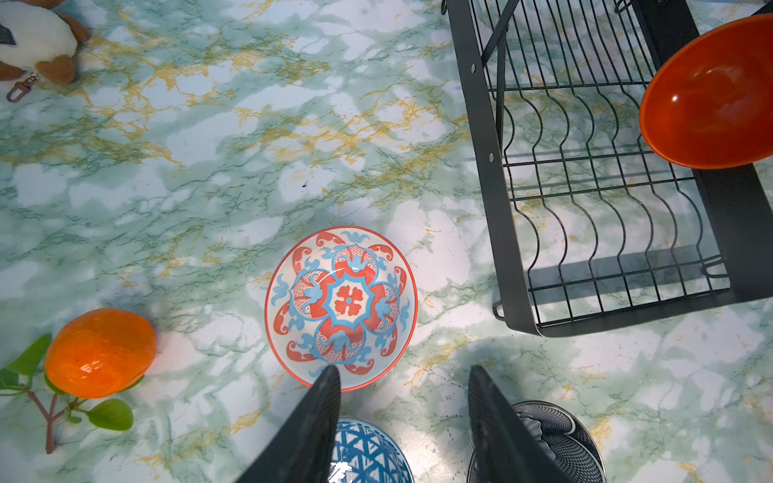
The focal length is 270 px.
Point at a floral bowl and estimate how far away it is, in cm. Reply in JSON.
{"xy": [342, 309], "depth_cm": 26.7}
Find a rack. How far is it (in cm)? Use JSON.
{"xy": [629, 238], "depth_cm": 32.7}
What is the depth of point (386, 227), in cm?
29.8
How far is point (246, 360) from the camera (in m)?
0.26
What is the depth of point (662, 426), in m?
0.29
